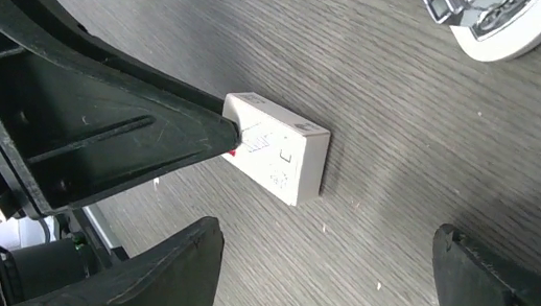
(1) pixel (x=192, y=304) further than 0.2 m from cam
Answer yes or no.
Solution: no
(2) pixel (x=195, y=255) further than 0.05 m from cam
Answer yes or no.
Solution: yes
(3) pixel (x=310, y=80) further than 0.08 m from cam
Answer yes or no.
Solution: yes
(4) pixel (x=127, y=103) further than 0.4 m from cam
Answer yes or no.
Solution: no
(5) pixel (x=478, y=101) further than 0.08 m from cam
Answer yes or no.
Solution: yes
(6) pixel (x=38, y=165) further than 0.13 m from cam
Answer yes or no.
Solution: yes
